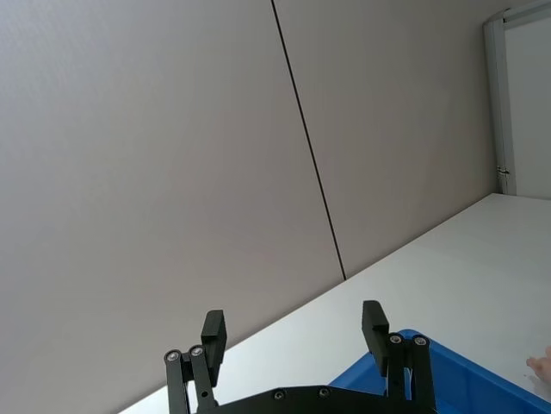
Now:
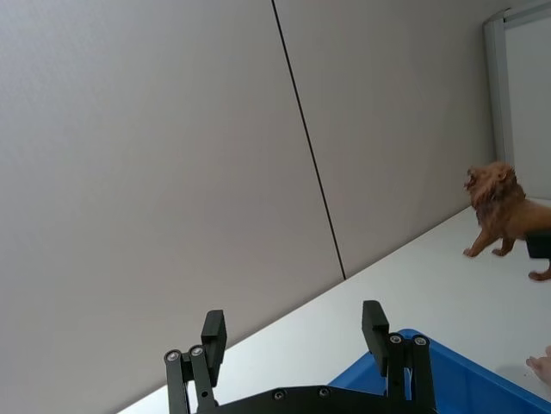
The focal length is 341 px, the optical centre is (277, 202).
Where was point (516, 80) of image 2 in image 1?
[517, 80]
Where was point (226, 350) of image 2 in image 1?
[227, 350]
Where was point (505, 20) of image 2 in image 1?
[505, 20]
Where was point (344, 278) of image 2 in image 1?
[345, 278]
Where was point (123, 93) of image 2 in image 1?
[123, 94]
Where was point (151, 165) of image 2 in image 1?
[152, 165]
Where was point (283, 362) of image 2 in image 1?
[284, 363]
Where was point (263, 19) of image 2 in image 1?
[263, 20]
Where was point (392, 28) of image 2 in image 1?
[392, 28]
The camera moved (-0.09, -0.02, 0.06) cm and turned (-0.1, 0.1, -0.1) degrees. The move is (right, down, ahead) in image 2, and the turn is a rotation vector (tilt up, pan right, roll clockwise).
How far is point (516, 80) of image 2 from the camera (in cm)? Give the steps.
Match in image 1: (517, 80)
Lens distortion: small
Without the rotation = (517, 80) rotated by (0.1, -0.1, 0.1) degrees = (516, 80)
Parallax in x = 516 − 516 = 0 px, too small to triangulate
Estimated depth ≈ 62.8 cm
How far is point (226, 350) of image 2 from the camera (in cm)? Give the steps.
Match in image 1: (227, 350)
Lens distortion: small
Without the rotation = (227, 350) rotated by (0.1, -0.1, 0.1) degrees = (226, 349)
Parallax in y = 349 − 350 = -1 px, too small to triangulate
Estimated depth ≈ 51.0 cm
